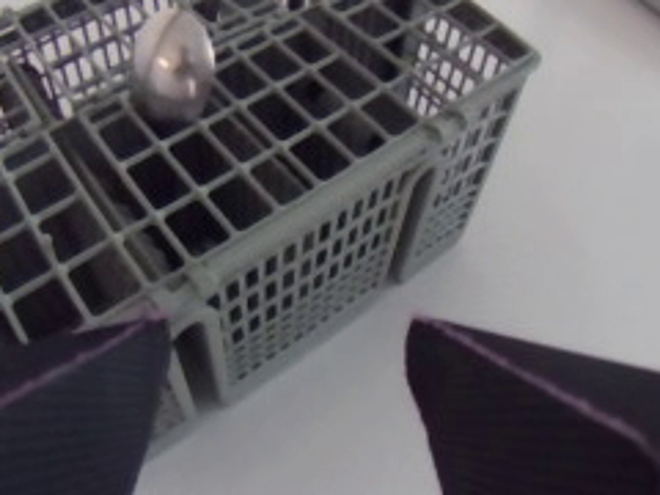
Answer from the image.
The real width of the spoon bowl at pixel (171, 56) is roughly 26 millimetres.
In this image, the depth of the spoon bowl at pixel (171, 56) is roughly 178 millimetres.
